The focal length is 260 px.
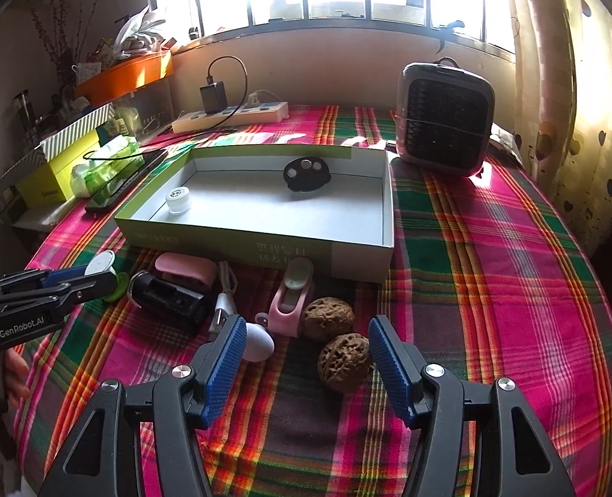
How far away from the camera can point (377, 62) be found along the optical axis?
0.455 metres

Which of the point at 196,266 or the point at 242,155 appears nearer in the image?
the point at 196,266

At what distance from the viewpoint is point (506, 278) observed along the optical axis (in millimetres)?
165

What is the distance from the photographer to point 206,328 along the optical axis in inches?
6.12

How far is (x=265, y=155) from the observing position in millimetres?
280

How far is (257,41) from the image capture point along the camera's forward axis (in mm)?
464

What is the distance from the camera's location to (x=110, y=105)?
38.2cm

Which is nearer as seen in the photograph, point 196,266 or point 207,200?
point 196,266

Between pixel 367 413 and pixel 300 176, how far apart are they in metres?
0.213

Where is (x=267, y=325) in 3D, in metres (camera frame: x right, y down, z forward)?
(-0.023, 0.046, 0.150)

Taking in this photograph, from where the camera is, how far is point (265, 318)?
151 mm

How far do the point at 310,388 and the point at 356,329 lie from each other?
4.6 cm

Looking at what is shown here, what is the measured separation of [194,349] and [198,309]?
0.026 metres

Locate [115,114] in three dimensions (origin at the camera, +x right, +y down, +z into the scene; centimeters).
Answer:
(-46.7, -33.3, 44.4)

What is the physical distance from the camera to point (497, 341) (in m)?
0.131

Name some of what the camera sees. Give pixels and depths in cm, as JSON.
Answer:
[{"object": "small white-capped jar", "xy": [178, 199], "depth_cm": 23.5}, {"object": "pink clip-like gadget", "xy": [292, 298], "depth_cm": 15.1}, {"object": "walnut", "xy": [344, 361], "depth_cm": 11.3}, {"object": "black disc", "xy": [306, 174], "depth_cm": 25.1}, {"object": "pink case", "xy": [187, 267], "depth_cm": 16.6}, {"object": "small heater", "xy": [444, 120], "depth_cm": 23.2}]

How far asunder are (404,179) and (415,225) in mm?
81
